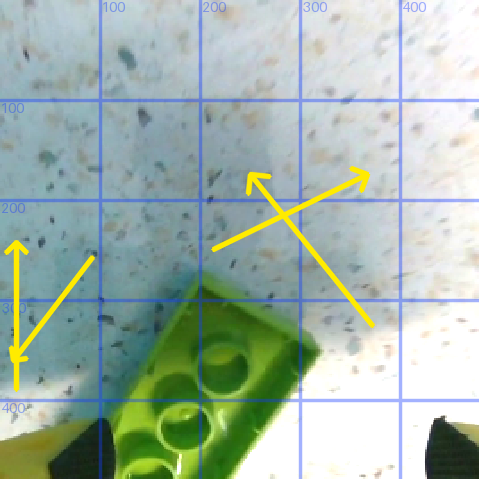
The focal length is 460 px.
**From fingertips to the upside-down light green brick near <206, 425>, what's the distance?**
Approximately 0.02 metres.

